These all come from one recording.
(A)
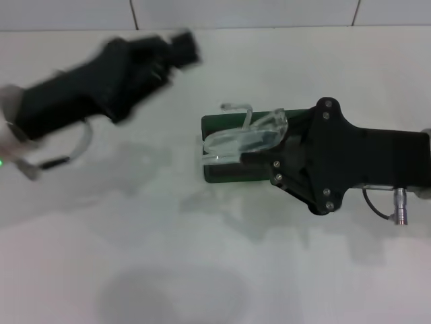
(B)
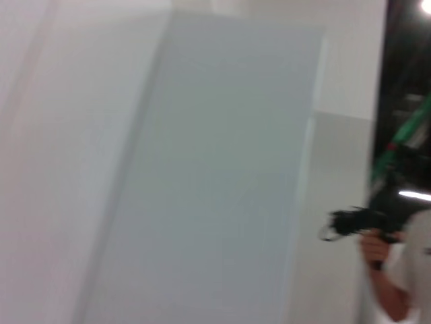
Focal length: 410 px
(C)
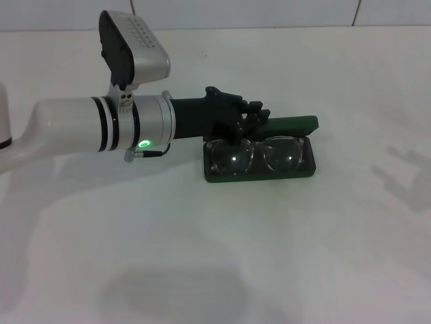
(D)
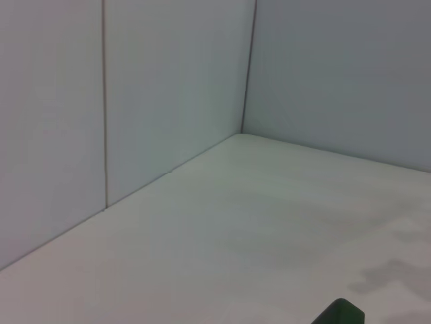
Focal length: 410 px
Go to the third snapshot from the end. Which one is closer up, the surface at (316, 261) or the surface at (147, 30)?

surface at (147, 30)

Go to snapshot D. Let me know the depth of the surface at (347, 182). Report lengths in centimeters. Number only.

68.1

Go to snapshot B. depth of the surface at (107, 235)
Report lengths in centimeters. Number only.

83.0

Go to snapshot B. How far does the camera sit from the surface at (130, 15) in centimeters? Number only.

80.4

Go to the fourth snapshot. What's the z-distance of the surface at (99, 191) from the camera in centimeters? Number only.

50.9

